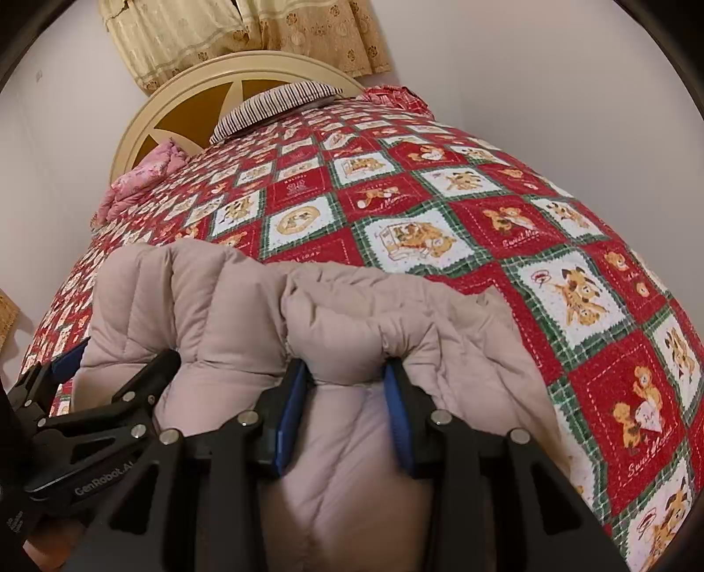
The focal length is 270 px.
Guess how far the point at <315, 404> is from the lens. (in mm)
The point at <315, 404> sits about 99 mm away.

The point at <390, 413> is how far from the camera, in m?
The point at <390, 413> sits about 0.090 m away.

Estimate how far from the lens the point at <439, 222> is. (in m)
0.211 m from the camera.

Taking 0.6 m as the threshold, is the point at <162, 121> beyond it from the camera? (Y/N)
Y.

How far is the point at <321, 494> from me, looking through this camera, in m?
Approximately 0.065 m.

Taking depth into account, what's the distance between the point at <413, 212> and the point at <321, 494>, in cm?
I get 22.5 cm.

